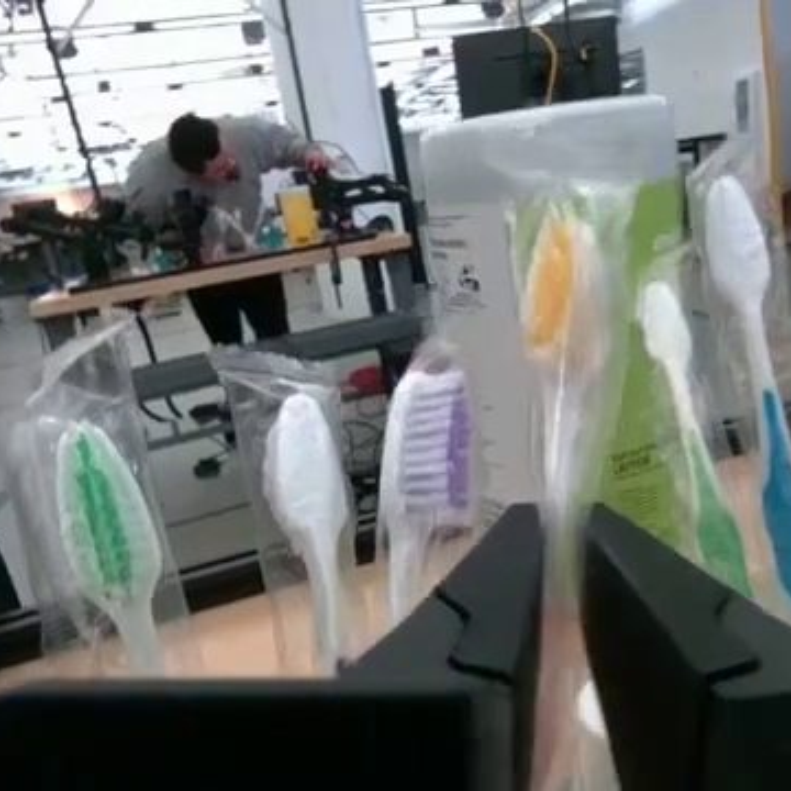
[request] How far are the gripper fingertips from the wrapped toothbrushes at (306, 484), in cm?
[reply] 5.6 cm
